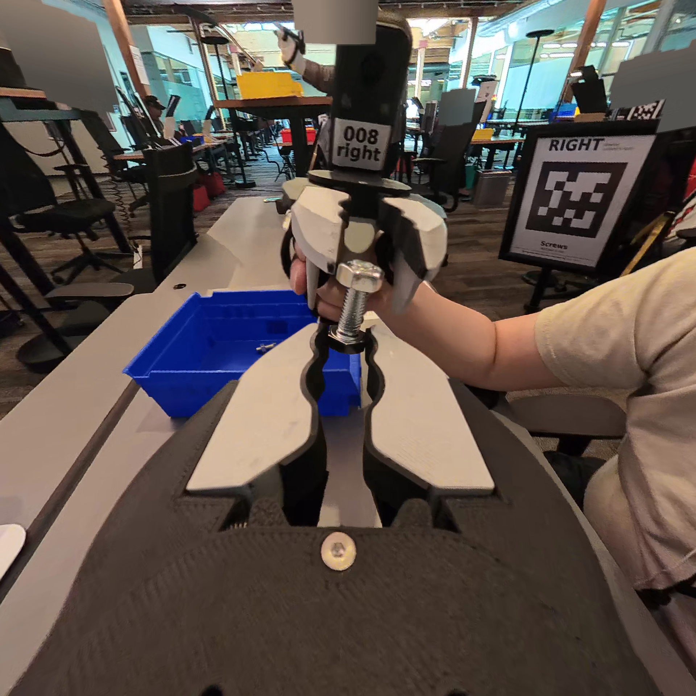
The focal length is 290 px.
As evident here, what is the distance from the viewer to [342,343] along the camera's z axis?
123 millimetres

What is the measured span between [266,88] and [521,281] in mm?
2075

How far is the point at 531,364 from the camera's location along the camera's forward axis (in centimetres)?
37.3

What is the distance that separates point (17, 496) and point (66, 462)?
0.050 metres

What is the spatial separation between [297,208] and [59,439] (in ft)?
1.638

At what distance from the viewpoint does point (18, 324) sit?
6.384 ft

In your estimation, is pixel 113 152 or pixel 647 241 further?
pixel 113 152

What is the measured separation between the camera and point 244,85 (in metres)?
1.499

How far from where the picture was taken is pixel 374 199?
0.630 ft

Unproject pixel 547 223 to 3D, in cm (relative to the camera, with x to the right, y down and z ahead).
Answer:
(49.5, -30.9, 72.3)

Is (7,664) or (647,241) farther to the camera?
(647,241)

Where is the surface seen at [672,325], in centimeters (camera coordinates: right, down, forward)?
(29.4, -2.1, 26.4)

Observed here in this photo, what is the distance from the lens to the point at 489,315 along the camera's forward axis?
189.8cm

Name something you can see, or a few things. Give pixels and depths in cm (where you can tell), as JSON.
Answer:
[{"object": "silver bolt", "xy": [352, 301], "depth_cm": 11.7}, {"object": "nut", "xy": [344, 339], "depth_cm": 12.4}, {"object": "grey table", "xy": [75, 414], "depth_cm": 44.0}, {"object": "blue bin", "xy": [181, 376], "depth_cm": 36.1}, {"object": "small bolt", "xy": [265, 346]}]

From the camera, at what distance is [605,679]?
1.50 inches

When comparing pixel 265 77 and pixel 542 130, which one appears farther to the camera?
pixel 265 77

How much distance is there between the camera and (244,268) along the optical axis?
93.0 centimetres

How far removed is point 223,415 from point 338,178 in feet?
0.566
